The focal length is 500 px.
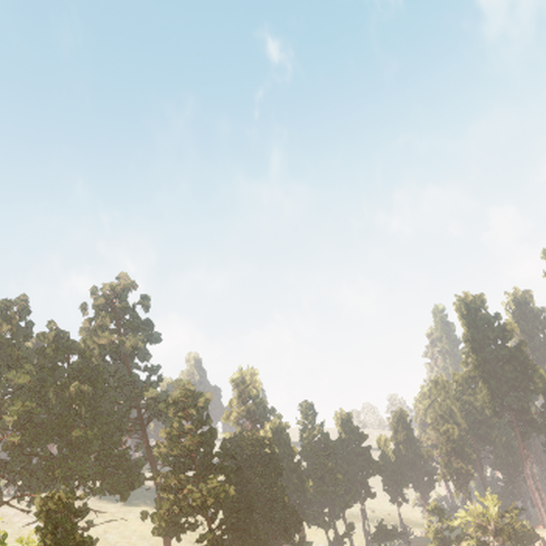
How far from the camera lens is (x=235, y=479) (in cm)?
6256

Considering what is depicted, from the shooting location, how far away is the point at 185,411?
216ft

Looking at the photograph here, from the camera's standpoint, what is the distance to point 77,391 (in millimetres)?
66857

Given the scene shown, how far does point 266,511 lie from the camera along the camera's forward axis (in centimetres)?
7182

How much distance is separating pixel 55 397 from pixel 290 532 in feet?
132

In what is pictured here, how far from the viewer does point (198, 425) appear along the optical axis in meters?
63.8

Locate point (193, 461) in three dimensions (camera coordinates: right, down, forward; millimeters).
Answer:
(-10385, 25325, 62320)

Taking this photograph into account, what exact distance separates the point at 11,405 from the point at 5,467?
9.43 m

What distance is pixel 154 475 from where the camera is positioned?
60035mm

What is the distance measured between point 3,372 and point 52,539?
29811 mm

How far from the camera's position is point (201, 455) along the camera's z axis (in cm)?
6529

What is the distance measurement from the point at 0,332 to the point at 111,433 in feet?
66.8

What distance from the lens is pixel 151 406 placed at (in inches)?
2939

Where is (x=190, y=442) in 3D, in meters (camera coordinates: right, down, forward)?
(-10.72, 22.78, 62.36)

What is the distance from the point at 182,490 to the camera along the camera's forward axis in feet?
194

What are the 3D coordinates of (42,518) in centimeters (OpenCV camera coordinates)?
(-2147, 2338, 4407)
